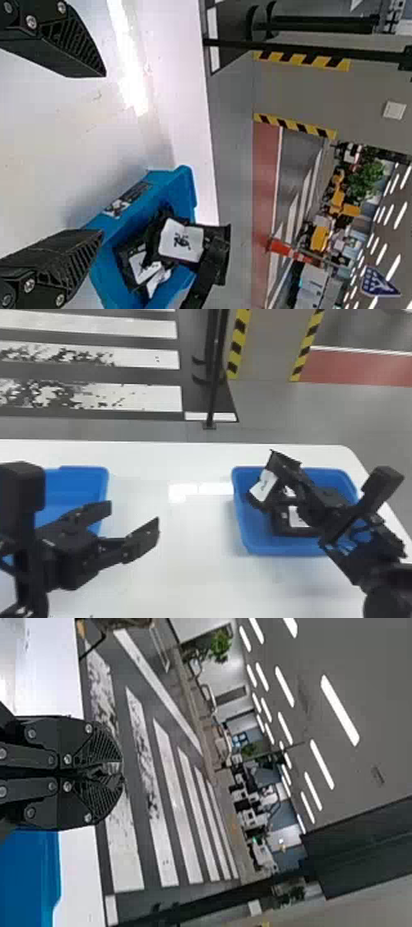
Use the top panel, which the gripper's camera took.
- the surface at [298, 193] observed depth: 230.0 in.
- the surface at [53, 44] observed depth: 5.8 in.
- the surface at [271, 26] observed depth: 90.1 in.
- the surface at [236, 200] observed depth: 122.8 in.
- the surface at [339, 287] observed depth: 339.4 in.
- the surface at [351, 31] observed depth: 78.4 in.
